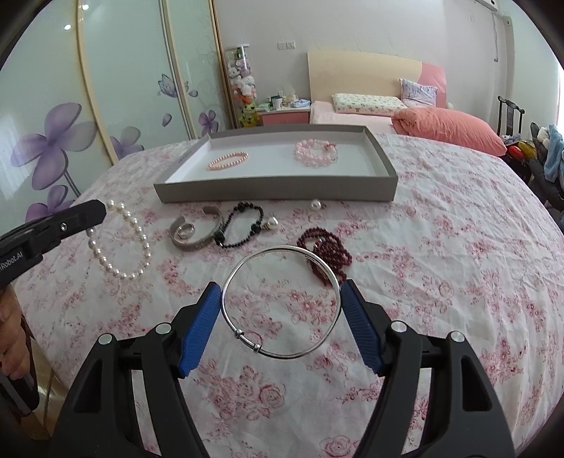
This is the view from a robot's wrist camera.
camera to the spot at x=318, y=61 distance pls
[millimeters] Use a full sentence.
The spot at x=318, y=61 is at a depth of 1616 mm.
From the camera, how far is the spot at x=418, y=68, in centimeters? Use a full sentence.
The camera is separated from the spot at x=418, y=68 by 139.4 cm.
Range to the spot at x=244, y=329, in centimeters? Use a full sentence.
Relative to the camera, the spot at x=244, y=329 sits at a depth of 15.0 cm.
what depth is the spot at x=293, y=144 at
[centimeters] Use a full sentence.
From the lens, the spot at x=293, y=144 is about 38.6 cm away.
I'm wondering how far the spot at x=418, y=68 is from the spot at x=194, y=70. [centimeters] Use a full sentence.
Taking depth into account, the spot at x=194, y=70 and the spot at x=418, y=68 are 211.5 cm apart.
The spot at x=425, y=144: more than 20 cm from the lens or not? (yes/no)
yes
